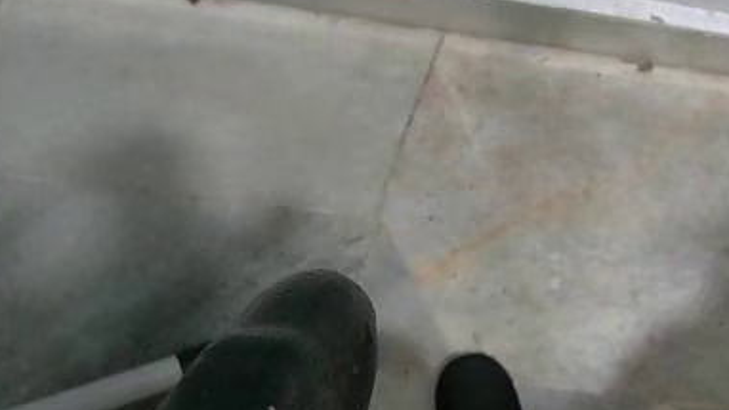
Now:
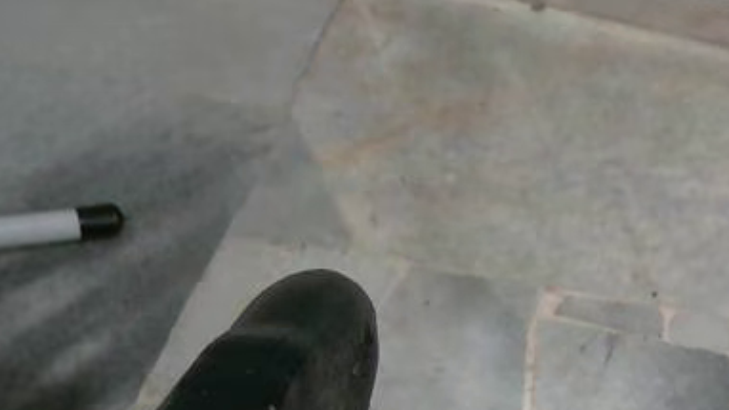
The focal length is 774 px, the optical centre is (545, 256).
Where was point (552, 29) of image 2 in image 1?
[662, 93]
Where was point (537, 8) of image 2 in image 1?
[644, 69]
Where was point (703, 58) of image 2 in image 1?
out of view
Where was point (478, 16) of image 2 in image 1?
[578, 86]
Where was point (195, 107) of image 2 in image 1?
[283, 221]
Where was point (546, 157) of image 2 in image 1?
[658, 250]
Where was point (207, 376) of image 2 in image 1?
on the gripper
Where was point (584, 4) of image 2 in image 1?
[700, 65]
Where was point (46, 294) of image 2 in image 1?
out of view
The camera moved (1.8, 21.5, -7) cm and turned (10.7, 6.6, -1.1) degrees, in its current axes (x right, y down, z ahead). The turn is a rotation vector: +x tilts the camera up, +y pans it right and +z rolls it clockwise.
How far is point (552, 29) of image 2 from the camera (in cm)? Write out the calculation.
Same point in image 1: (662, 93)
Lens distortion: small
Without the rotation = (662, 93) rotated by (-10.7, -6.6, 1.1) degrees = (572, 242)
Parallax in y = 242 - 29 = 213 px
Pixels from centre = 242 - 256 = -14 px
Depth = (focal length * move down - pixels from centre * move ahead) / parallax = (774 * 21.5 - (-14) * (-7)) / 213 = (16641 - 98) / 213 = 16543 / 213 = 77.7 cm
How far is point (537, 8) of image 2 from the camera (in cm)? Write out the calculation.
Same point in image 1: (644, 69)
Lens distortion: small
Without the rotation = (644, 69) rotated by (-10.7, -6.6, 1.1) degrees = (555, 219)
Parallax in y = 219 - 8 = 211 px
Pixels from centre = 219 - 256 = -37 px
Depth = (focal length * move down - pixels from centre * move ahead) / parallax = (774 * 21.5 - (-37) * (-7)) / 211 = (16641 - 259) / 211 = 16382 / 211 = 77.6 cm
